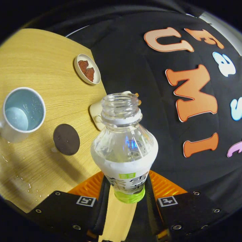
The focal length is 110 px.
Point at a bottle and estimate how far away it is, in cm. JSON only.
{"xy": [124, 148], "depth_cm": 8.0}
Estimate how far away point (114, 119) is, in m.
0.074
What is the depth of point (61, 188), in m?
0.195
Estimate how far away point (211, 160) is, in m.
0.635
